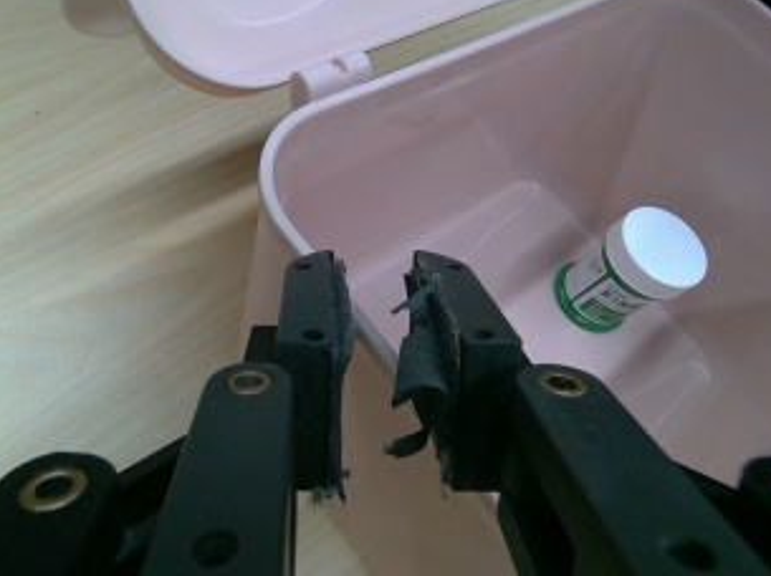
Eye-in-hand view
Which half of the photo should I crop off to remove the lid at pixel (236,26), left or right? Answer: left
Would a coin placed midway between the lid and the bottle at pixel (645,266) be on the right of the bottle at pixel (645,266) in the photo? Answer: no
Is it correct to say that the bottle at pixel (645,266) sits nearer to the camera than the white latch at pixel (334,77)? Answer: no
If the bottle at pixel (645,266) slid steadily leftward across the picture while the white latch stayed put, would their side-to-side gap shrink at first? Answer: yes
